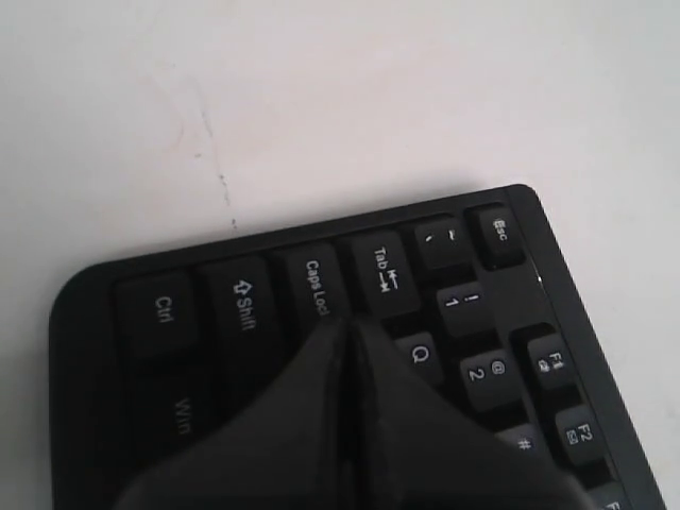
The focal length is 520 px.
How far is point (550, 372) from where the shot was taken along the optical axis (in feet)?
0.463

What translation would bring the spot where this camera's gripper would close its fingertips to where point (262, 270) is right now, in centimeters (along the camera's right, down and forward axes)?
(-2.1, -2.4, 1.4)

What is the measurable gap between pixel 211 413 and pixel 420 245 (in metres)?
0.069

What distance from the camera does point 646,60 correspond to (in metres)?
0.226

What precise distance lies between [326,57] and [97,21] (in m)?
0.075

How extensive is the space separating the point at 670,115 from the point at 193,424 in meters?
0.217

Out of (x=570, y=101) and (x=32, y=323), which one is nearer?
(x=32, y=323)

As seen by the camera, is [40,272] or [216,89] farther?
[216,89]

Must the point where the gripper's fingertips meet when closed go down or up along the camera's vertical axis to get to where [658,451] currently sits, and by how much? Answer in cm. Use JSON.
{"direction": "down", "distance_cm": 3.5}

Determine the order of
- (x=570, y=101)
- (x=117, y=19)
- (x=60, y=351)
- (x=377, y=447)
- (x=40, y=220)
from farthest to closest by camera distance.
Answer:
(x=570, y=101) > (x=117, y=19) > (x=40, y=220) > (x=60, y=351) > (x=377, y=447)

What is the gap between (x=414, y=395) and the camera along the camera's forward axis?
0.263ft

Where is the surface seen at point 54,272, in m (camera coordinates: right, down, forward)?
(-0.075, 0.010, 0.140)

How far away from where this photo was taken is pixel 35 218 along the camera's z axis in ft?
0.470

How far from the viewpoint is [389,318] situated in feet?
0.448

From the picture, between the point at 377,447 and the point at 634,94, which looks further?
the point at 634,94

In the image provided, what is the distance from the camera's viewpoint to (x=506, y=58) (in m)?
0.206

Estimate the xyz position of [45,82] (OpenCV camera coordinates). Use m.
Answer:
(-0.087, -0.045, 0.157)

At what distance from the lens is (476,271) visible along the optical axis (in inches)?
5.90

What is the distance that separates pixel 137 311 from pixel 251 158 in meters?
0.061

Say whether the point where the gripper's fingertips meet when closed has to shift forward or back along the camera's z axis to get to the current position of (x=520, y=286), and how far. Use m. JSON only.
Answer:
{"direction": "forward", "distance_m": 0.031}

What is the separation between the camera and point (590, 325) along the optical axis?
0.151 metres

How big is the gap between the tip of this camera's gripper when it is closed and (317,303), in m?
0.022

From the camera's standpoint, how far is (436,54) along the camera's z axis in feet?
0.649

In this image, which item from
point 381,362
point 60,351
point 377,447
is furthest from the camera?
point 60,351

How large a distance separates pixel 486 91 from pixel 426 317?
0.100m

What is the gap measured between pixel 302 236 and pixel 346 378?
0.160 ft

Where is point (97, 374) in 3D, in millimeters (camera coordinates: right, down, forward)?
(-55, 32, 121)
